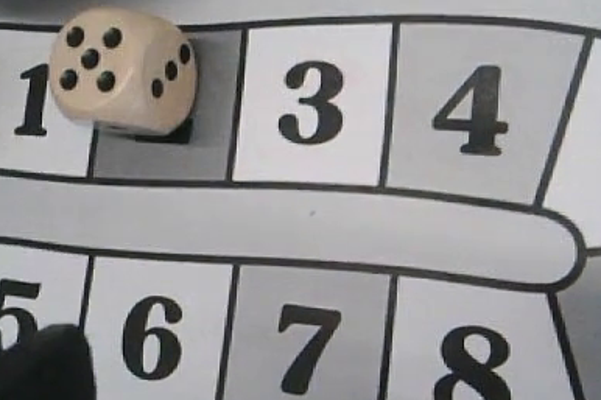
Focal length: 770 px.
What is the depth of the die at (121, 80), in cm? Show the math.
Physical size ≈ 3.1 cm
Endpoints: (112, 127), (135, 11)
Size in the image = √((135 - 112)² + (127 - 11)²) = 118 px
Depth = focal length × physical size / size in the image = 770 × 3.1 / 118 = 20.2 cm
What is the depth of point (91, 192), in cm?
22.7
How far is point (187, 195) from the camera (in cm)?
21.8
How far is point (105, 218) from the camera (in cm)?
22.5
